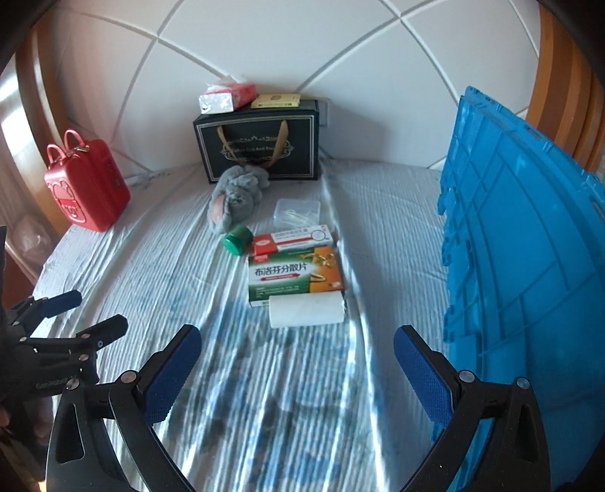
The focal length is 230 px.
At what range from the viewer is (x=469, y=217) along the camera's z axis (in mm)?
221

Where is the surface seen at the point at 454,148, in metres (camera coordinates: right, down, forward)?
(0.259, -0.182, 0.289)

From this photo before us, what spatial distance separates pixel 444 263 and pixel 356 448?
27.7cm

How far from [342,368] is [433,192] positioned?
19.44 inches

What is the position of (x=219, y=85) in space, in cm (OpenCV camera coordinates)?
(-16.6, -36.8, 37.6)

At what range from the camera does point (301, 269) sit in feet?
1.190

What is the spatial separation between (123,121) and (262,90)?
0.460m

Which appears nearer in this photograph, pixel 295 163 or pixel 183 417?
pixel 183 417

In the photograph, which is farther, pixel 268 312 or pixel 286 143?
pixel 286 143

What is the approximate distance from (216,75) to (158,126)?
239mm

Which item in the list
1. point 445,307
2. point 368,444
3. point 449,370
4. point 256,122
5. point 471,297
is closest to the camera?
point 449,370

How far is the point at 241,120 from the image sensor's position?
0.413m

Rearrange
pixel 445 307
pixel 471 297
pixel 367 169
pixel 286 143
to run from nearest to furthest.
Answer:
pixel 471 297 < pixel 445 307 < pixel 286 143 < pixel 367 169

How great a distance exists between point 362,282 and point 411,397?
0.647 feet

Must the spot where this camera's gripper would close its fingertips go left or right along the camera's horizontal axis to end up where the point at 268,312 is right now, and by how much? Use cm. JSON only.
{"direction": "left", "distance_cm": 4.5}

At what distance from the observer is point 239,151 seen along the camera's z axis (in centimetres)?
47.8

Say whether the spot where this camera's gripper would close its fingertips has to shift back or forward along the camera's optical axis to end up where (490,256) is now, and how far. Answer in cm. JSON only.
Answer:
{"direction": "forward", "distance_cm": 3.3}

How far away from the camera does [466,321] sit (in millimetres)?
184

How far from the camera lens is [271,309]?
300 millimetres

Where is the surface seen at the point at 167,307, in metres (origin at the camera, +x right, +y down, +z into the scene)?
(-0.220, 0.083, 0.346)

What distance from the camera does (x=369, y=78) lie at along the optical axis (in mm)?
416

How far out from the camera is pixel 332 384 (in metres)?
0.274

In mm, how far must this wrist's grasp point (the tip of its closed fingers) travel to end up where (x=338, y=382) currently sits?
201

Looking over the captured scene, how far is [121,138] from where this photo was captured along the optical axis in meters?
0.529

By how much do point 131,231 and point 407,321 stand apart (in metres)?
0.595

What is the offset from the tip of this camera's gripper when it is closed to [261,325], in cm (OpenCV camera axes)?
(-5.3, 6.2, 20.0)
